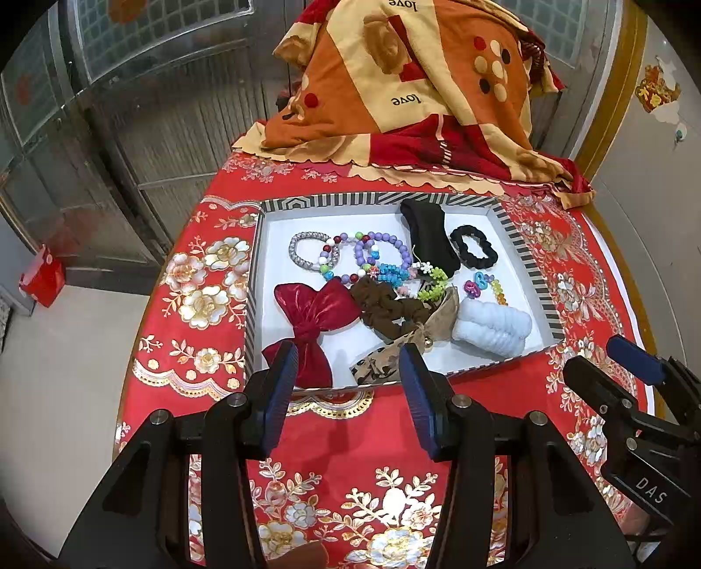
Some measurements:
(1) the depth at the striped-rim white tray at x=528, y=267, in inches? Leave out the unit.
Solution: 11.2
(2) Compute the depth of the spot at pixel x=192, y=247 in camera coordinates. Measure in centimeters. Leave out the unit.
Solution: 31.1
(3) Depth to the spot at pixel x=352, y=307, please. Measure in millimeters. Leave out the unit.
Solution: 260
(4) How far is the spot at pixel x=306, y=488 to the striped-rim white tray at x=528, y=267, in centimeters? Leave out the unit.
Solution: 34.6
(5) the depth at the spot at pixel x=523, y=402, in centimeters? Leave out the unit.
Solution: 22.2
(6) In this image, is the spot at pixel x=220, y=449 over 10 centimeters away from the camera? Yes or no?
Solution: no
